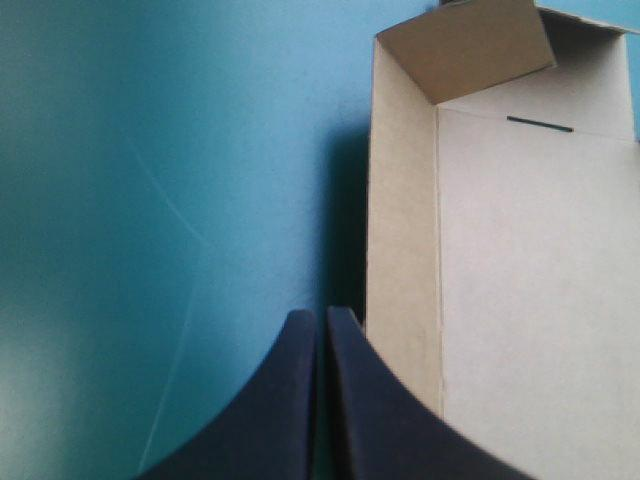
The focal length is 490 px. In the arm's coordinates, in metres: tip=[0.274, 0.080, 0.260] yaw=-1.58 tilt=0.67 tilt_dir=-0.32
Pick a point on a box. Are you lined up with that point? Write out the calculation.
Box: pixel (503, 240)
Spot straight below the gripper: (248, 351)
Gap right in the image ≈ 0.181 m
Gap up in the image ≈ 0.072 m
Image right, in the arm's axes = (cos(yaw), sin(yaw)) = (cos(-1.58), sin(-1.58)) = (-0.009, -1.000)
Image up, in the arm's axes = (-sin(yaw), cos(yaw)) = (1.000, -0.009)
Move = gap right * image right + gap up * image up = 0.181 * (-0.009, -1.000) + 0.072 * (1.000, -0.009) = (0.070, -0.182) m
Goal = tip + move = (0.274, 0.080) + (0.070, -0.182) = (0.344, -0.102) m
Distance to move = sqrt(0.070^2 + (-0.182)^2) = 0.195 m
Lined up (within 0.02 m)? 0.195 >= 0.02, so no
